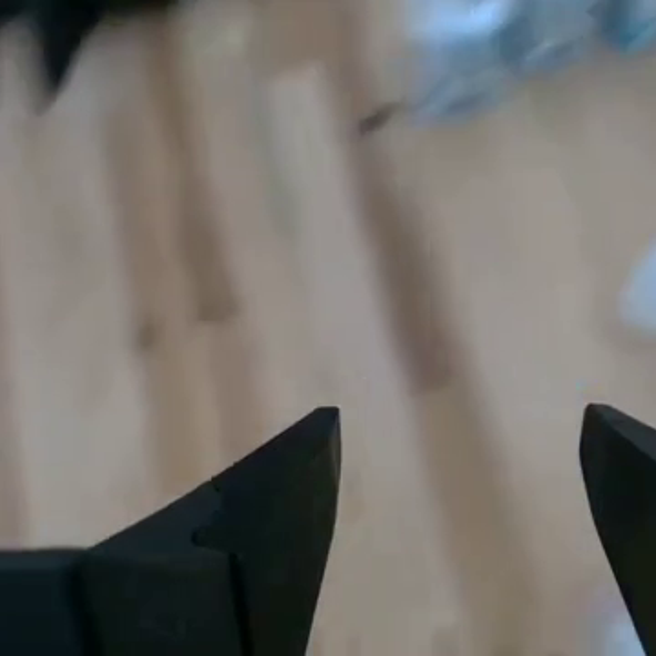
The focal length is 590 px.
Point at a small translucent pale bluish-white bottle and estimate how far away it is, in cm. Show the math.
Location: (460, 28)
Opposite edges: (412, 60), (502, 60)
Apparent size = 502 - 412 = 90 px
Actual size ~ 7.2 cm
Distance = focal length * actual size / apparent size = 590 * 7.2 / 90 = 47.2 cm
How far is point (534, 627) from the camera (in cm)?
37.1
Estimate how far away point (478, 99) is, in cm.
46.7
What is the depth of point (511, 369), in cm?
41.3
